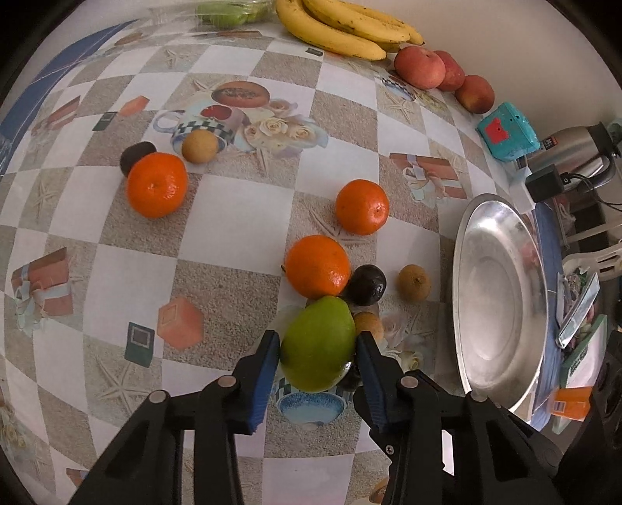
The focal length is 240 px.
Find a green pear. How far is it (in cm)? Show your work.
Position in the image: (318, 342)
Edges: (289, 326), (348, 361)
Size in pixels = sqrt((348 - 289)^2 + (361 - 326)^2) = 69 px
Physical size ≈ 3.4 cm
Depth = focal length * physical size / size in pixels = 240 * 3.4 / 69 = 11.8 cm
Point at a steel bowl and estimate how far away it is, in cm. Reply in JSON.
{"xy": [497, 286], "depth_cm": 21.4}
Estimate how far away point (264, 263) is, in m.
0.145
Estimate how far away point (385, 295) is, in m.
0.166
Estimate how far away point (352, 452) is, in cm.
13.8
